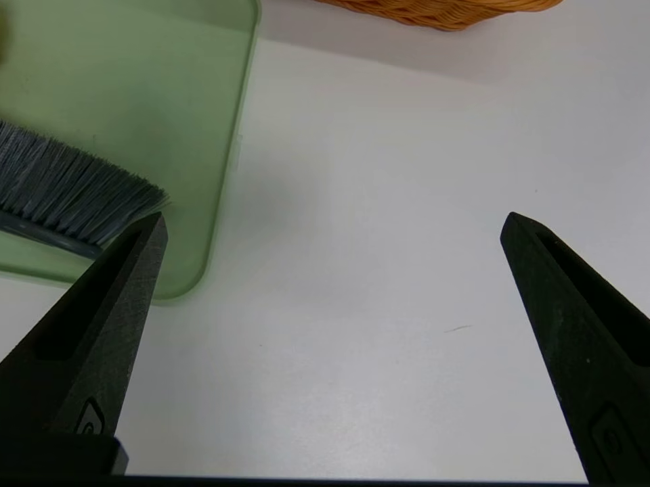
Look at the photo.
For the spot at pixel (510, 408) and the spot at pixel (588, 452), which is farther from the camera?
the spot at pixel (510, 408)

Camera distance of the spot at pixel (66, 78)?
about 13.0 in

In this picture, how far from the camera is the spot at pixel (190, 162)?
about 13.3 in

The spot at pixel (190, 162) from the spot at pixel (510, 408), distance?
about 12.4 in

